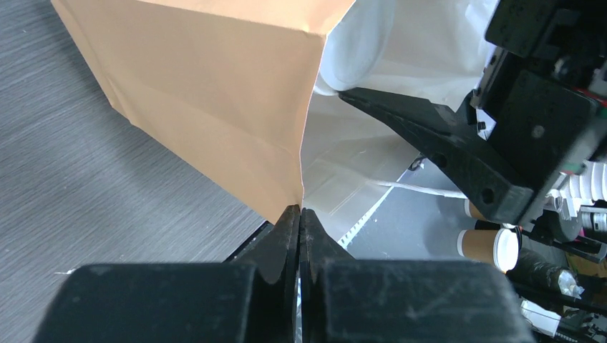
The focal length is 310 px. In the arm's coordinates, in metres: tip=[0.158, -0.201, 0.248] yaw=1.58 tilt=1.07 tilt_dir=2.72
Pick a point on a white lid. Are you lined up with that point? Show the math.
White lid: at (357, 39)
Going straight down, the gripper lands at: (169, 198)
Offset right in the image ≈ 0.052 m
Offset up in the image ≈ 0.103 m
Image right, in the arm's axes = (cos(yaw), sin(yaw)) = (cos(1.58), sin(1.58)) = (-0.009, 1.000)
Image up, in the arm's axes = (-sin(yaw), cos(yaw)) = (-1.000, -0.009)
Move = offset right × image right + offset up × image up = 0.052 × (-0.009, 1.000) + 0.103 × (-1.000, -0.009) = (-0.103, 0.051) m
New position = tip + move = (0.158, -0.201) + (-0.103, 0.051) = (0.055, -0.150) m
Distance to move = √((-0.103)² + 0.051²) = 0.115 m
Lined up (within 0.02 m)? 0.115 ≥ 0.02, so no
